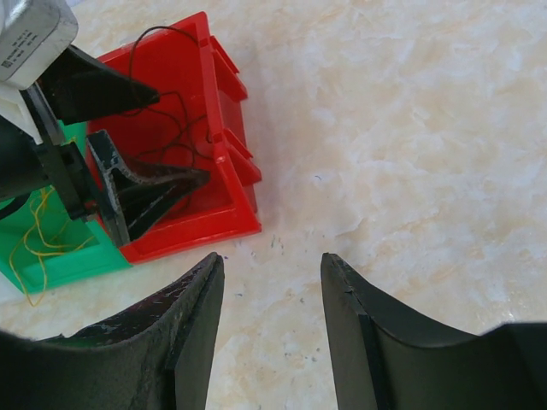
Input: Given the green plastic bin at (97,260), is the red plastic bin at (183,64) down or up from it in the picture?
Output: up
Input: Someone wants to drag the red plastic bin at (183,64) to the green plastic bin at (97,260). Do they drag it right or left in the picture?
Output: left
